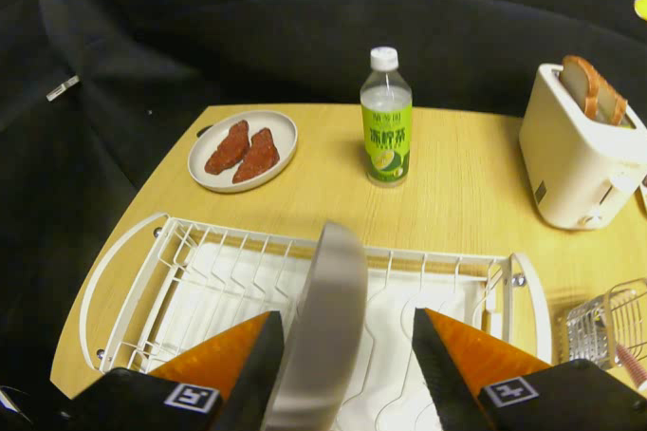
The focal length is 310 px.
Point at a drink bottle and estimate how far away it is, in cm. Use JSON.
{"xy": [387, 117], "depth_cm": 32.7}
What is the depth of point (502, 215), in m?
0.374
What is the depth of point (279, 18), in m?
0.462
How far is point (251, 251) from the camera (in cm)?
36.3
